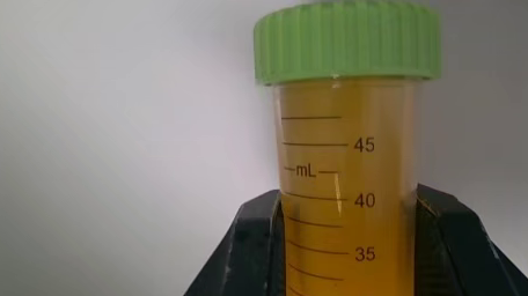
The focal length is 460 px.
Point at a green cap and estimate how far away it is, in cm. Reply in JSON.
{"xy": [347, 37], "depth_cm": 7.2}
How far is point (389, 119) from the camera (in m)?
0.078
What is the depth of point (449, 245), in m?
0.071
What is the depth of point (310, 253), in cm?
8.3
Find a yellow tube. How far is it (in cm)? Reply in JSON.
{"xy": [344, 130], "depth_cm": 7.7}
